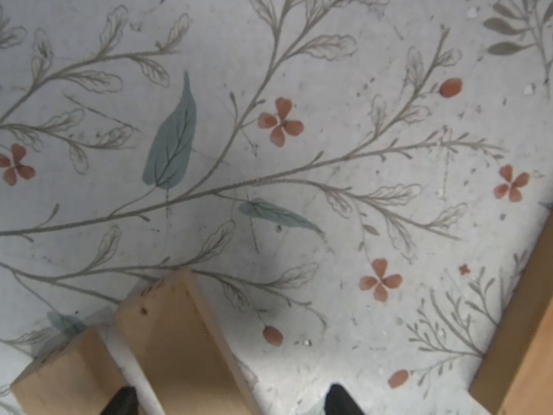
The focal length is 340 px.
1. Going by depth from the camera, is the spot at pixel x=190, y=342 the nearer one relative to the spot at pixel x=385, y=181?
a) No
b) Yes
b
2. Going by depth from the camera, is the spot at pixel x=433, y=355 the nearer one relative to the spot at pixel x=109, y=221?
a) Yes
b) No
b
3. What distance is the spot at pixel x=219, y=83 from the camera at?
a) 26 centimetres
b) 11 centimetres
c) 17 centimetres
b
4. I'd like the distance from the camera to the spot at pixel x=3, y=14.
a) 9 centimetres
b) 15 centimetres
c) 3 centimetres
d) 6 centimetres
a
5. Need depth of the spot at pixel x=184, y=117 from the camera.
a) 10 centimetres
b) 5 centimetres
a
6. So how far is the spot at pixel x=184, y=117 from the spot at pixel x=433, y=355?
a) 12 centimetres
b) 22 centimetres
a
